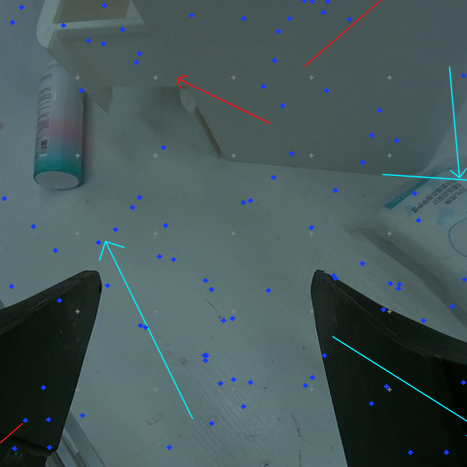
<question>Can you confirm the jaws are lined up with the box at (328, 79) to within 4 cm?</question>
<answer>No.</answer>
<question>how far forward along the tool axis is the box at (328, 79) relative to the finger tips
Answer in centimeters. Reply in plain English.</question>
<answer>Moving straight along its axis, the tool tip reaches the level of the box at (328, 79) after 12.2 cm.</answer>
